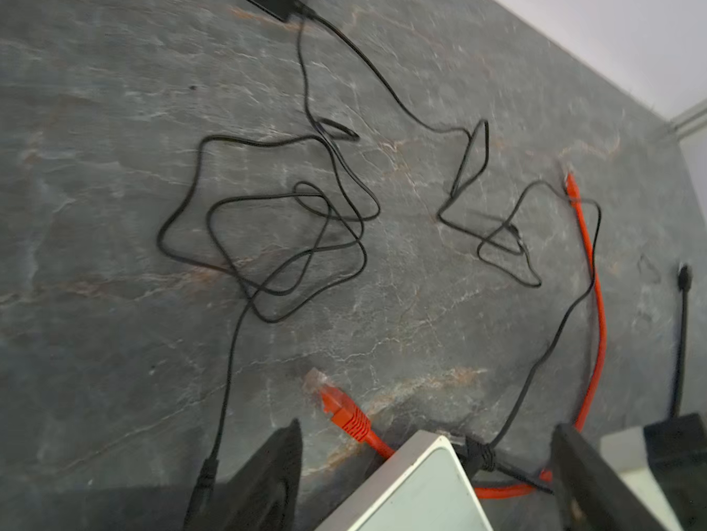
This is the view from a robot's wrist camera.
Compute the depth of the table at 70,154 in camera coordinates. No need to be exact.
about 190 mm
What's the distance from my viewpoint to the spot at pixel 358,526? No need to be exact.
about 167 mm
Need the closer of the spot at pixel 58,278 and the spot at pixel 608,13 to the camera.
the spot at pixel 58,278
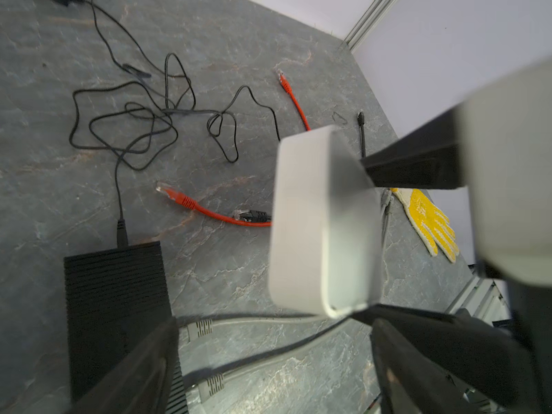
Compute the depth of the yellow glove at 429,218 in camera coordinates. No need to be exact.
about 536 mm
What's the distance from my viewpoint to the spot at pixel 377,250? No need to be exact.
about 128 mm
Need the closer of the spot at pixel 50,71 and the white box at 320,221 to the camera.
the white box at 320,221
